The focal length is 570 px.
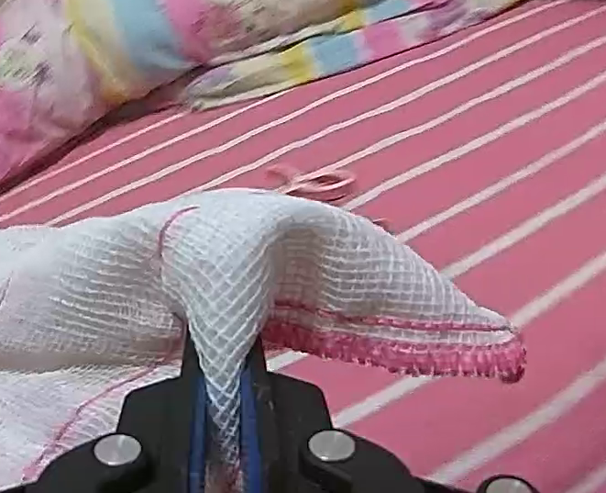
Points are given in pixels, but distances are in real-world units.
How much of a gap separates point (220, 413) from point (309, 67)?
66.3cm

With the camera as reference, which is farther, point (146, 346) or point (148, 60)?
point (148, 60)

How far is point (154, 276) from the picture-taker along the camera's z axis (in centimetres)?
12.0

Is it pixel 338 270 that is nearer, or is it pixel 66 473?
pixel 66 473

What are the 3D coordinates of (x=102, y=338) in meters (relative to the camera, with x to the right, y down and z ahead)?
(-0.047, 0.022, 0.126)

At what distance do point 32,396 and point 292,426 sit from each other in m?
0.076

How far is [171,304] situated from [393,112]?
532 mm

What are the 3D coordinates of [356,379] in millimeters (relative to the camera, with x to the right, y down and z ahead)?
(36, 88, 368)

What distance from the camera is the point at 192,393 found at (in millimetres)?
91

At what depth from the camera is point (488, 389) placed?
34.2 cm

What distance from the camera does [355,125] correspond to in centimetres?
60.9

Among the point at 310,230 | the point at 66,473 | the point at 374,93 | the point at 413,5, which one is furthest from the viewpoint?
the point at 413,5

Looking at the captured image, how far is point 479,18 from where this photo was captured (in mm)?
717

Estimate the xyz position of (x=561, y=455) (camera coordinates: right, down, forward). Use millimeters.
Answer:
(167, 133, 316)

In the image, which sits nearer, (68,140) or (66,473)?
(66,473)

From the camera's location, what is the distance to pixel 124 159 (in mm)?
688

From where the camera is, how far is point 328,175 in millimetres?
532

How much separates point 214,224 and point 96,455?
5.4 cm

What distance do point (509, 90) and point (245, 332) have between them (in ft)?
1.859

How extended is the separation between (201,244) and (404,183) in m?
0.421

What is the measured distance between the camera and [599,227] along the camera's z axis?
40.1 centimetres

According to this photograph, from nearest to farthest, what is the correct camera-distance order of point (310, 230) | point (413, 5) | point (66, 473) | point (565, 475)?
point (66, 473), point (310, 230), point (565, 475), point (413, 5)

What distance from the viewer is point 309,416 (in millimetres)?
91
